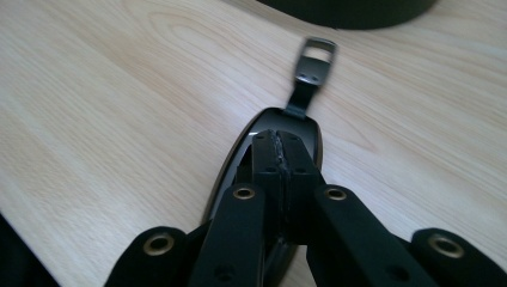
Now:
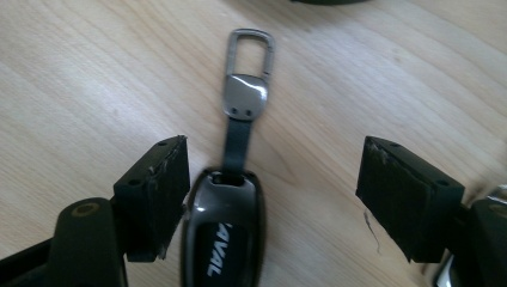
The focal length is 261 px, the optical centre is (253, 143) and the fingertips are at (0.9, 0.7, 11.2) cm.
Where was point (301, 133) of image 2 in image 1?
[367, 107]
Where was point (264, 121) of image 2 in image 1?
[331, 98]
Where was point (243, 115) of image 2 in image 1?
[310, 80]
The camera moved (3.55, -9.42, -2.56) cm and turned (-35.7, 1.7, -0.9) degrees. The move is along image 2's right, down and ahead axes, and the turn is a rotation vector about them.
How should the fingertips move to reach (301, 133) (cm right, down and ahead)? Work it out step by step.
Match in image 1: (367, 107)
Lens distortion: small
Corrected for the turn = (367, 107) rotated by (35.7, -1.7, 0.9) degrees = (399, -100)
Parallax in y = -100 − 133 = -233 px
Pixels from centre = -100 − 143 = -243 px
Depth = (focal length × move down − pixels from centre × move ahead) / parallax = (261 × (-9.42) − (-243) × (-2.56)) / (-233) = (-2458.62 − 622.08) / (-233) = -3080.7 / (-233) = 13.2 cm
Right of the camera = (x − centre x) × depth / focal length = (301 − 253) × 13.2 / 261 = 2.4 cm
Down from the camera = (y − centre y) × depth / focal length = (133 − 143) × 13.2 / 261 = -0.5 cm
Offset = (right, down, depth) − fingertips = (2.4, -0.5, 13.2) − (0.9, 0.7, 11.2) = (1.5, -1.2, 2.0) cm
Between the fingers? no
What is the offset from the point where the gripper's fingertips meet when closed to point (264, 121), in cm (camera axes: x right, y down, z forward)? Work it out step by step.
Match in image 1: (331, 98)
Lens distortion: small
Corrected for the turn = (331, 98) rotated by (35.7, -1.7, 0.9) degrees = (354, -118)
Parallax in y = -118 − 121 = -239 px
Pixels from centre = -118 − 143 = -261 px
Depth = (focal length × move down − pixels from centre × move ahead) / parallax = (261 × (-9.42) − (-261) × (-2.56)) / (-239) = (-2458.62 − 668.16) / (-239) = -3126.78 / (-239) = 13.1 cm
Right of the camera = (x − centre x) × depth / focal length = (264 − 253) × 13.1 / 261 = 0.6 cm
Down from the camera = (y − centre y) × depth / focal length = (121 − 143) × 13.1 / 261 = -1.1 cm
Offset = (right, down, depth) − fingertips = (0.6, -1.1, 13.1) − (0.9, 0.7, 11.2) = (-0.3, -1.8, 1.9) cm
Between the fingers? no
